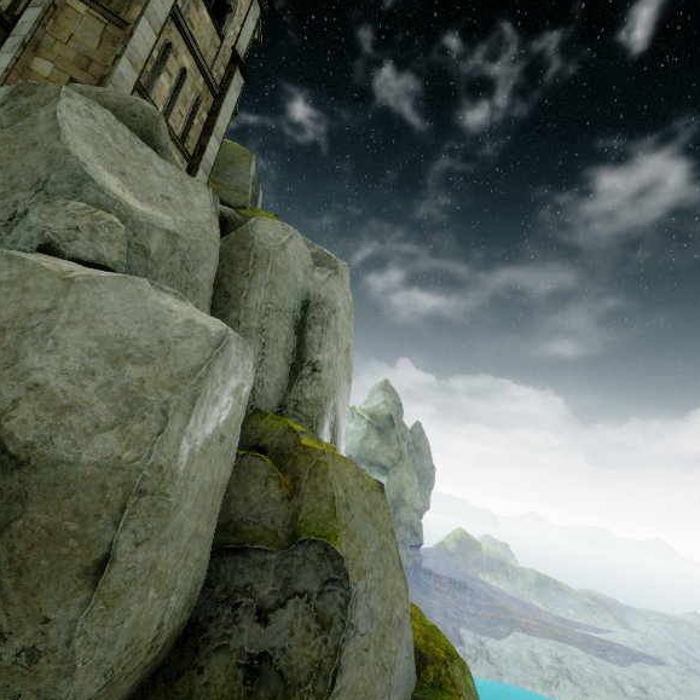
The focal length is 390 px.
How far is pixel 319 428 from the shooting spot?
12397 mm

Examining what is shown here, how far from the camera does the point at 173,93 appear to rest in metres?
14.2

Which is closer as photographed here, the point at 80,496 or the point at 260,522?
the point at 80,496

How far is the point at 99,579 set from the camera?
155 inches

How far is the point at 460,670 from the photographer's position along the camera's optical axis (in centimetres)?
1016

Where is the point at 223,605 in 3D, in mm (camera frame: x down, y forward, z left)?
(4533, 6753, 2263)

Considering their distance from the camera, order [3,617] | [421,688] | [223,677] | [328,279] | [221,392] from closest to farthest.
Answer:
[3,617], [221,392], [223,677], [421,688], [328,279]

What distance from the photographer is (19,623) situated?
12.2 feet

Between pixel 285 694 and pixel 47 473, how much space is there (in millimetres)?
5487

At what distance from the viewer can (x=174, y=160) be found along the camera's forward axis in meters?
10.7

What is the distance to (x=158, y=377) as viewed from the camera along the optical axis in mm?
4793

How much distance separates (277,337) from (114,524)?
8.19 m

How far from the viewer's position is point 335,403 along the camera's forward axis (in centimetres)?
1433

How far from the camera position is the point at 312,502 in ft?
26.2

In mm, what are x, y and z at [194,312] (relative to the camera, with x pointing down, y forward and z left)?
(-557, 5802, 2356)

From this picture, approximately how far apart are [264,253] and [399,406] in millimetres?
58397

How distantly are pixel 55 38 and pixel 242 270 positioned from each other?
25.8 feet

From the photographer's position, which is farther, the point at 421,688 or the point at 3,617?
the point at 421,688

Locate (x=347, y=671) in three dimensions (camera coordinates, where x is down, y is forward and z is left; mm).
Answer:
(5768, 6825, 54)

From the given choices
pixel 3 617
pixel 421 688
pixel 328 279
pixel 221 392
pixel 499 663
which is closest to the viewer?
pixel 3 617

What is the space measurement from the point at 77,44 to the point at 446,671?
63.0 feet

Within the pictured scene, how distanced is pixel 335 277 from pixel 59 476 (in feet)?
42.8
